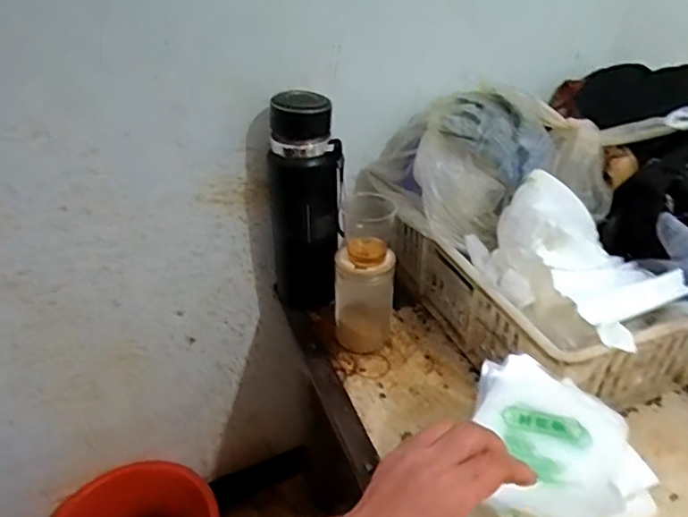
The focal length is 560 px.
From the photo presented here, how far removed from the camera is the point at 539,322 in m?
0.581

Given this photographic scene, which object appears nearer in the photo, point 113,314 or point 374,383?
point 374,383

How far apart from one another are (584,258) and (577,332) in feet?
0.270

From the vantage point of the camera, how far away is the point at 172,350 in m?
0.819

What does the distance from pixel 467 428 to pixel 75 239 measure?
1.693 feet

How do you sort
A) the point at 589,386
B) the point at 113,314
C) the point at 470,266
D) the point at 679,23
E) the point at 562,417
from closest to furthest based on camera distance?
the point at 562,417
the point at 589,386
the point at 470,266
the point at 113,314
the point at 679,23

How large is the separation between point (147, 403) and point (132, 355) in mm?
111

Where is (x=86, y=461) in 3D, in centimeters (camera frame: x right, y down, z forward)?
(-40.3, 31.7, 87.8)

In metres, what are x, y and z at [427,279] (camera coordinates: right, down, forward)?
(0.112, 0.028, 0.751)

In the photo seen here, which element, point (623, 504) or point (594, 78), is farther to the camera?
point (594, 78)

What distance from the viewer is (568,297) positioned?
0.547 m

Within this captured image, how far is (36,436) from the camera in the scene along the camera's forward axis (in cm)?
81.3

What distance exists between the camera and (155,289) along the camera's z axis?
0.770 meters

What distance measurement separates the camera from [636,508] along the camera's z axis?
44.1cm

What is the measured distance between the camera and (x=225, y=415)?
948 millimetres

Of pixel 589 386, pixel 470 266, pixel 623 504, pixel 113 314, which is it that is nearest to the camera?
pixel 623 504

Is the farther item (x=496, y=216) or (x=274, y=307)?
(x=274, y=307)

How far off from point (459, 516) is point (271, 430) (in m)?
0.699

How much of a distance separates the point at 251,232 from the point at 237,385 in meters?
0.292

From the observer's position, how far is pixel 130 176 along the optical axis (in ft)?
2.290

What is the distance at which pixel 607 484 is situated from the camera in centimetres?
43.2

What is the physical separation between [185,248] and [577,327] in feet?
1.602

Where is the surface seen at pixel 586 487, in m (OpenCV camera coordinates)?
(0.185, 0.174, 0.429)
